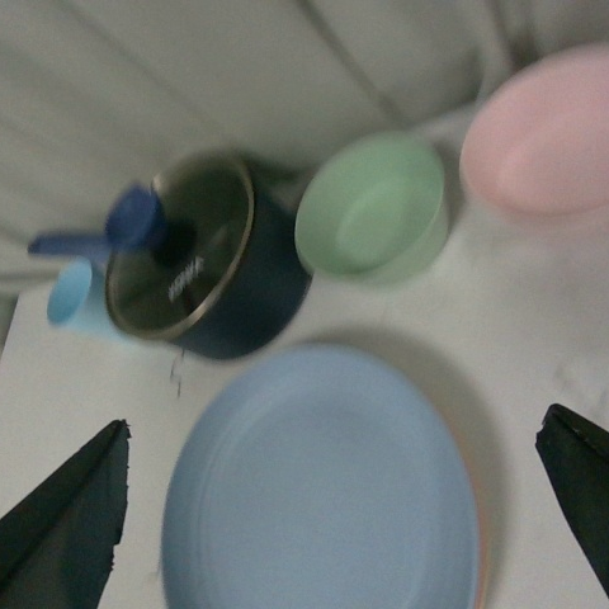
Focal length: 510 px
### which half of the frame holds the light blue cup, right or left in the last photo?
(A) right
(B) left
B

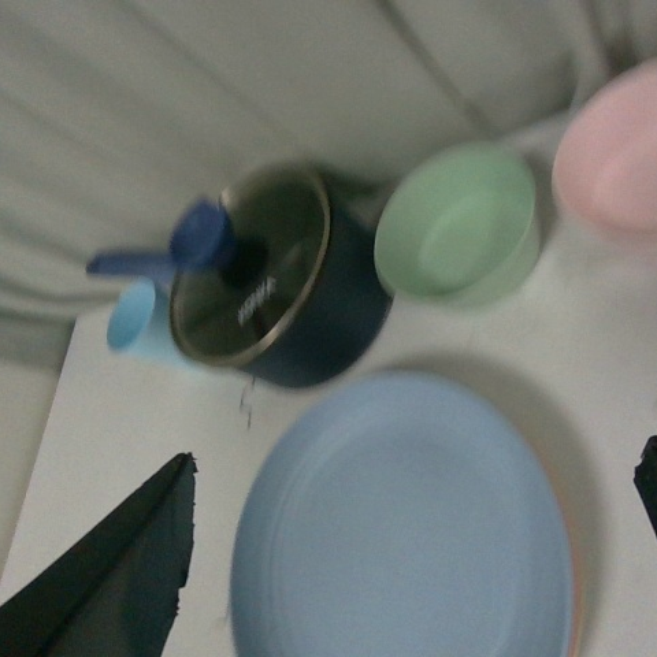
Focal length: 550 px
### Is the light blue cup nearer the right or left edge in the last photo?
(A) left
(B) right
A

